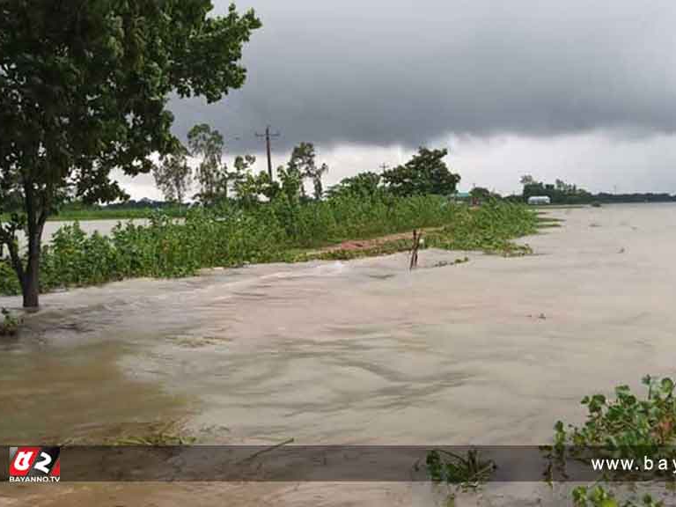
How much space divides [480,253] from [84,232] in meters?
11.8

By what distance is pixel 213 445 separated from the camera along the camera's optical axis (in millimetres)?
5064

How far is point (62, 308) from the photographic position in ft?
39.9

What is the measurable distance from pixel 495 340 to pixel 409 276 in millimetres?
7273

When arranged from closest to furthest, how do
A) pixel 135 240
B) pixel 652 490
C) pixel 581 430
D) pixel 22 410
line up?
pixel 652 490 < pixel 581 430 < pixel 22 410 < pixel 135 240

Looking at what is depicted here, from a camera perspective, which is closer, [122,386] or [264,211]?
[122,386]

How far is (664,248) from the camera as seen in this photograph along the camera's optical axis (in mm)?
23420

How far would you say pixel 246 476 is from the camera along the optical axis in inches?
175

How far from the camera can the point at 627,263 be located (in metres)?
17.9

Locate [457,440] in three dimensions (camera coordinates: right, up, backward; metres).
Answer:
(0.89, -1.39, -4.99)

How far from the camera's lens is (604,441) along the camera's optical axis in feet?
14.1

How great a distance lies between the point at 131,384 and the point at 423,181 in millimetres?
49718

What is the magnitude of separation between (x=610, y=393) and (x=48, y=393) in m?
5.35

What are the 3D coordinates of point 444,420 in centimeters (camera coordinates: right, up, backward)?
(87, -136, -549)

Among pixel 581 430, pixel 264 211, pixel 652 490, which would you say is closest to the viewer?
pixel 652 490

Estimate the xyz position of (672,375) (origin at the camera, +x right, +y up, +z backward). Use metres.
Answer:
(3.36, -1.22, -6.64)

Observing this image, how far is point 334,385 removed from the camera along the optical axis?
6724mm

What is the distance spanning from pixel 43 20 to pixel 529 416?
6965 mm

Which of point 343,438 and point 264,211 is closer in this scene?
point 343,438

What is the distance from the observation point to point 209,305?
12326mm

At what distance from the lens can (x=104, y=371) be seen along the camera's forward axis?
300 inches

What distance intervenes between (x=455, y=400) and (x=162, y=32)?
6.44 m

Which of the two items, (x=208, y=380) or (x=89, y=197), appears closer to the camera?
(x=208, y=380)
